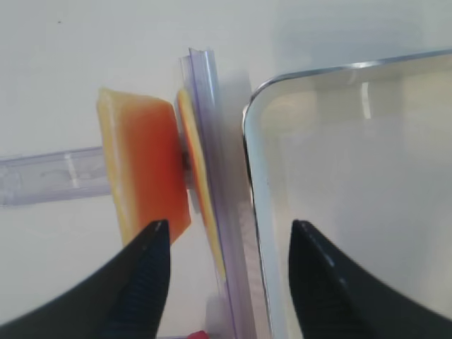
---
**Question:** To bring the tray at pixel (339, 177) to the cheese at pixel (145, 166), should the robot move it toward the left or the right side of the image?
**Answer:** Left.

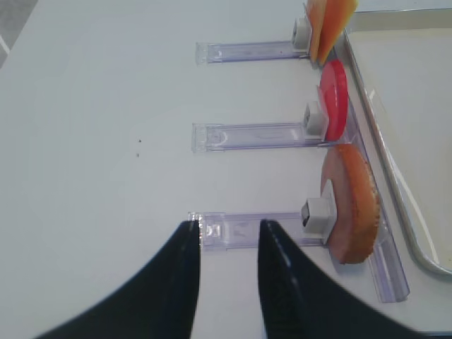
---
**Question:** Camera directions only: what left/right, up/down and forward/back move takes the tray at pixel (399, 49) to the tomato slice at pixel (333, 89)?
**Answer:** Left: 12.7 cm, then down: 7.7 cm, then back: 12.9 cm.

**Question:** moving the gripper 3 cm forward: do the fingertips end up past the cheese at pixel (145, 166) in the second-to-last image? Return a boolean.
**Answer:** False

